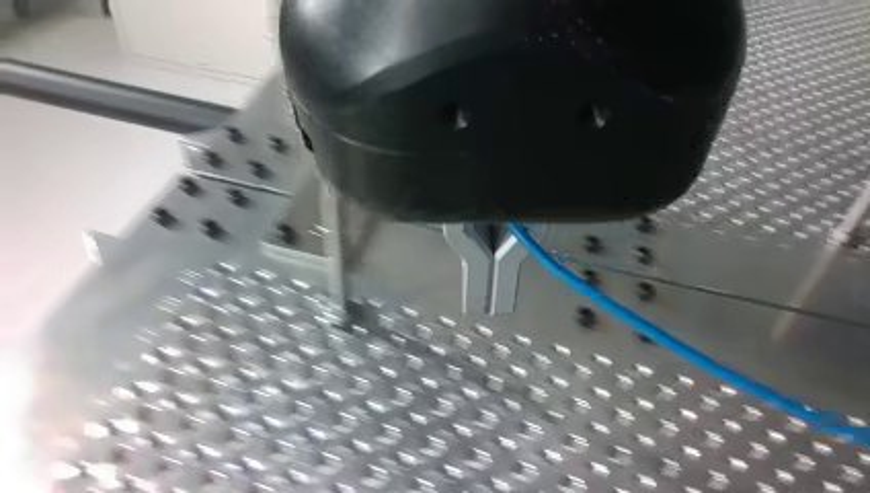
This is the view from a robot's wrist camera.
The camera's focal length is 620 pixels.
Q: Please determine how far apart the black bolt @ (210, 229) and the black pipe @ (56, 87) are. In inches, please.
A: 10.6 inches
